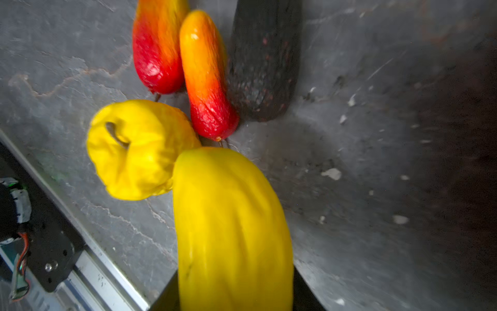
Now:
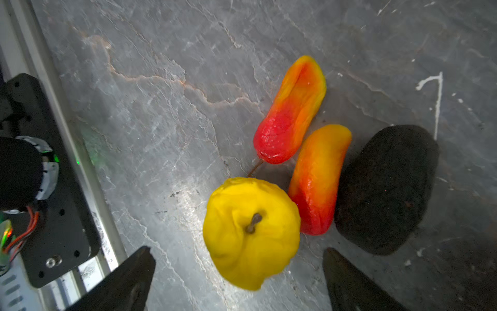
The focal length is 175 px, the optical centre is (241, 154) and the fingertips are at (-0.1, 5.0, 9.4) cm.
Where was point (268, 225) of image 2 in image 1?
[131, 130]
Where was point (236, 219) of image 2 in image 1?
[108, 141]
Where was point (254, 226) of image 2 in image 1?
[122, 138]
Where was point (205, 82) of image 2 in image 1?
[102, 58]
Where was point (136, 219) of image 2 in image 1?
[99, 206]
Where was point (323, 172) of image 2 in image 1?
[194, 65]
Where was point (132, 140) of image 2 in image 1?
[71, 143]
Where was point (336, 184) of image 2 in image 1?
[212, 71]
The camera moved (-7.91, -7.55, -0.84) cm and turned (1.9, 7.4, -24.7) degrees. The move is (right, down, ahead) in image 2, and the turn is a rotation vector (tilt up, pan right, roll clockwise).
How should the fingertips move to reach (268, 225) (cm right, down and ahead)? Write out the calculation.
Match in image 1: (131, 130)
Lens distortion: small
Without the rotation = (131, 130) rotated by (-1.9, -7.4, 24.7) degrees = (120, 82)
Disparity in x = 120 − 268 = -148 px
Pixels from centre = 120 − 241 = -121 px
Depth = (focal length × move right − pixels from centre × move ahead) ÷ disparity = (175 × (-7.91) − (-121) × (-0.84)) ÷ (-148) = (-1384.25 − 101.64) ÷ (-148) = -1485.89 ÷ (-148) = 10.0 cm
Right of the camera ≈ 1.5 cm
Down from the camera ≈ 3.8 cm
Offset = (right, down, depth) − fingertips = (1.5, 3.8, 10.0) − (-0.1, 5.0, 9.4) = (1.6, -1.2, 0.6) cm
Between the fingers? maybe
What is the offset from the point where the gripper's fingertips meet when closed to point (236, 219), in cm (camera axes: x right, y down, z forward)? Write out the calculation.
Match in image 1: (108, 141)
Lens distortion: small
Without the rotation = (108, 141) rotated by (-1.9, -7.4, 24.7) degrees = (89, 80)
Disparity in x = 89 − 236 = -147 px
Pixels from centre = 89 − 241 = -152 px
Depth = (focal length × move right − pixels from centre × move ahead) ÷ disparity = (175 × (-7.91) − (-152) × (-0.84)) ÷ (-147) = (-1384.25 − 127.68) ÷ (-147) = -1511.93 ÷ (-147) = 10.3 cm
Right of the camera ≈ -0.3 cm
Down from the camera ≈ 3.6 cm
Offset = (right, down, depth) − fingertips = (-0.3, 3.6, 10.3) − (-0.1, 5.0, 9.4) = (-0.2, -1.4, 0.9) cm
Between the fingers? maybe
